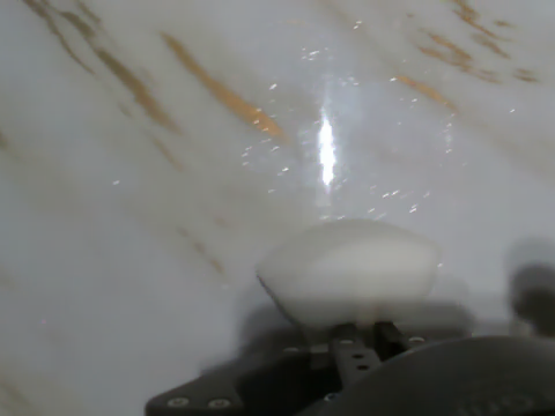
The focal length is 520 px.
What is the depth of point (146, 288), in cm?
22.6
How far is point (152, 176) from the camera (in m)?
0.228
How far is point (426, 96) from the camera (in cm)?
22.4
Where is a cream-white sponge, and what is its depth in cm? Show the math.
Pixel: (349, 273)
Opposite edges: (262, 282), (438, 262)
Span in pixels = sqrt((438 - 262)^2 + (282 - 262)^2) = 177 px
Physical span: about 7.4 cm
Depth = focal length * physical span / span in pixels = 520 * 7.4 / 177 = 21.7 cm
